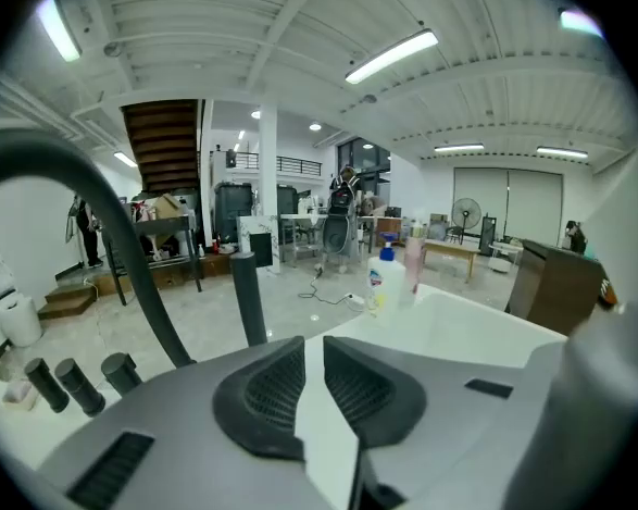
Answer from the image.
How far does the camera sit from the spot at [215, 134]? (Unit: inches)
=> The spot at [215, 134] sits about 205.7 inches away.
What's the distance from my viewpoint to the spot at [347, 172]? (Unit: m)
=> Estimated at 1.950 metres.
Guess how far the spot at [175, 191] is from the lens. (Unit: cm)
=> About 222.6 centimetres.
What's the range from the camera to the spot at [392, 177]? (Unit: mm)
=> About 5642 millimetres from the camera.
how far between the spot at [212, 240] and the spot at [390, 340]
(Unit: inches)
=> 96.1 inches or so.
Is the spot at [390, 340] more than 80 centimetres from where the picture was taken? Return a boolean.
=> false
